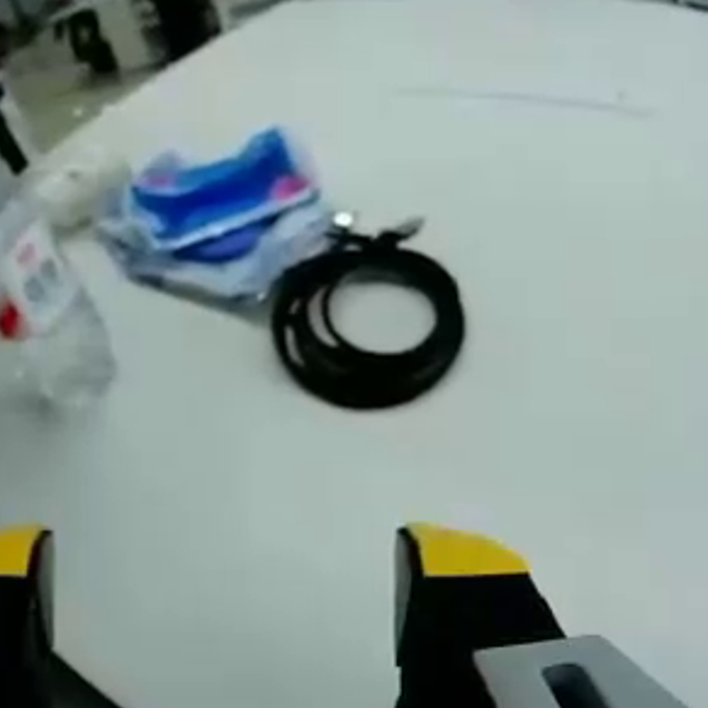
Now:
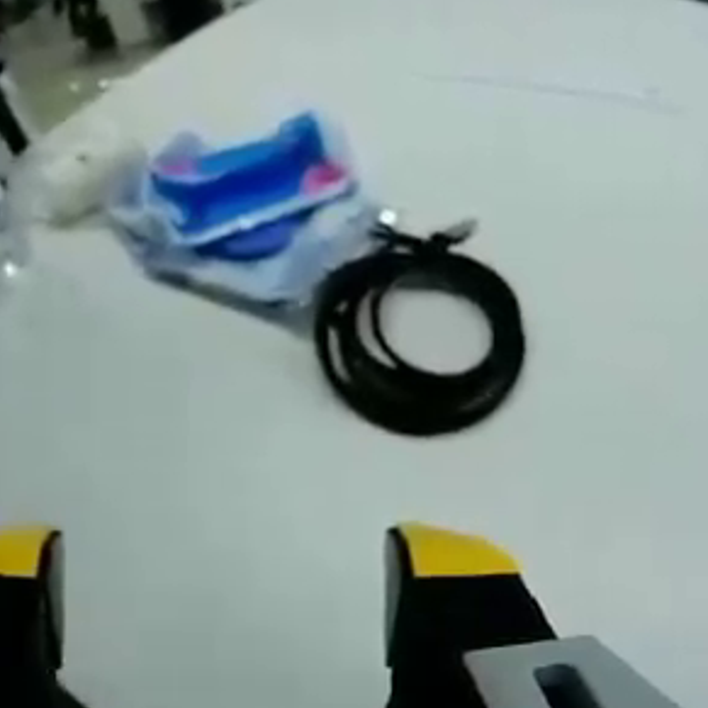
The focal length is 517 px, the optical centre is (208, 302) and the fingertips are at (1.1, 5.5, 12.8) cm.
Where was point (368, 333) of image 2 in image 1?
[319, 321]
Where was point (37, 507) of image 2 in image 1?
[30, 489]
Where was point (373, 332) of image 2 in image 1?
[323, 320]
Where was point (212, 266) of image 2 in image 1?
[188, 268]
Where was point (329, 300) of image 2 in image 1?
[286, 294]
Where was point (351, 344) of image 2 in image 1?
[304, 331]
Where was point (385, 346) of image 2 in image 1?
[334, 332]
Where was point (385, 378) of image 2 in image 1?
[334, 360]
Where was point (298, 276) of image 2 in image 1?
[259, 273]
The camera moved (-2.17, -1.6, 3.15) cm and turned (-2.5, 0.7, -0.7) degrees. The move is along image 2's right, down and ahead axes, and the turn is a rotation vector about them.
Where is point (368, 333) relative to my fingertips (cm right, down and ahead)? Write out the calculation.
In image 1: (319, 321)
Lens distortion: small
Without the rotation = (319, 321) rotated by (2.5, -0.7, 0.7) degrees = (312, 300)
Shift in x = 312 - 368 = -56 px
Pixels from centre = 312 - 208 = 104 px
Depth = (focal length * move right - pixels from centre * move ahead) / shift = (517 * (-2.17) - 104 * 3.15) / (-56) = (-1121.89 - 327.6) / (-56) = -1449.49 / (-56) = 25.9 cm
Right of the camera ≈ 8.3 cm
Down from the camera ≈ 1.6 cm
From the fingertips = (right, down, depth) - fingertips = (8.3, 1.6, 25.9) - (1.1, 5.5, 12.8) = (7.2, -3.9, 13.1) cm
Is that point where the fingertips would close? no
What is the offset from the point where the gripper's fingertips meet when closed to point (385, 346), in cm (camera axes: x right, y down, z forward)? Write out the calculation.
In image 1: (334, 332)
Lens distortion: too large to triangulate
Depth ≈ 23.1 cm
Right of the camera ≈ 8.3 cm
Down from the camera ≈ 2.1 cm
From the fingertips = (right, down, depth) - fingertips = (8.3, 2.1, 23.1) - (1.1, 5.5, 12.8) = (7.2, -3.4, 10.3) cm
Is that point where the fingertips would close? no
